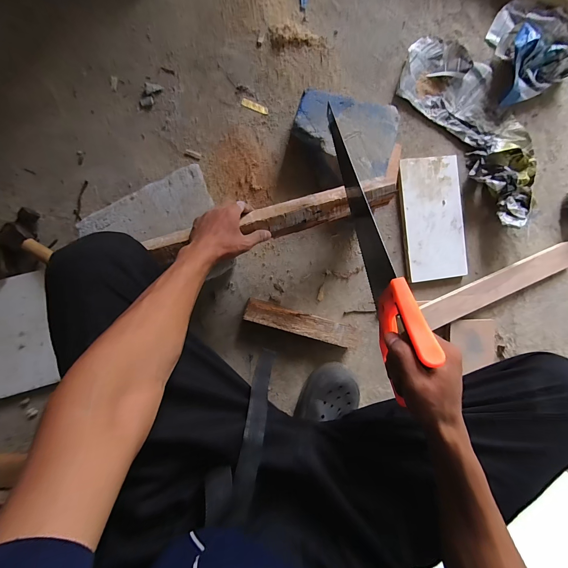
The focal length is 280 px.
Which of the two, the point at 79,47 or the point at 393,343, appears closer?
the point at 393,343

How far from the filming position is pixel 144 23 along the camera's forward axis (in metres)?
0.577

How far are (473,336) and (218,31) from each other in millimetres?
857

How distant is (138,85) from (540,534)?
4.348 feet

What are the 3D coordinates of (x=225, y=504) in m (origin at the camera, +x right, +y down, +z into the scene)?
(-0.062, 0.233, 0.301)

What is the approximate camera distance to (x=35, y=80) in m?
0.553

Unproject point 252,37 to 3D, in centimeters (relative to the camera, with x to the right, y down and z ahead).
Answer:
(-6.6, -51.7, 59.5)

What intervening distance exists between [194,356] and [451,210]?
0.618 metres

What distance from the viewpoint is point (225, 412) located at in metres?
0.345

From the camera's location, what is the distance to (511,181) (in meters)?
0.602

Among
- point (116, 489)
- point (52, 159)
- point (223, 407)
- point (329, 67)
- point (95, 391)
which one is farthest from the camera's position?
point (329, 67)

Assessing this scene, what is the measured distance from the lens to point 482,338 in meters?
0.649

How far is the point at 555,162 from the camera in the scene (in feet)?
2.213

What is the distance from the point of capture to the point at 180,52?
58.4 centimetres

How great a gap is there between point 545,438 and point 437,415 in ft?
0.560

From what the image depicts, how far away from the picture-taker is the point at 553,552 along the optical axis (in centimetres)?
63.4

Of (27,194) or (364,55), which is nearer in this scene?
(27,194)

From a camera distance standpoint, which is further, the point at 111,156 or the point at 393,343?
the point at 111,156

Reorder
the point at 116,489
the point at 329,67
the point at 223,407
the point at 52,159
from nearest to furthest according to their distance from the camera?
the point at 116,489 < the point at 223,407 < the point at 52,159 < the point at 329,67

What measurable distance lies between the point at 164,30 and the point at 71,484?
2.519ft

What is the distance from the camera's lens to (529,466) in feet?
1.120

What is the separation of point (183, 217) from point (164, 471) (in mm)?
395

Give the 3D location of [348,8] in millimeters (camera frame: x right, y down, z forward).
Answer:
(141, -598, 617)
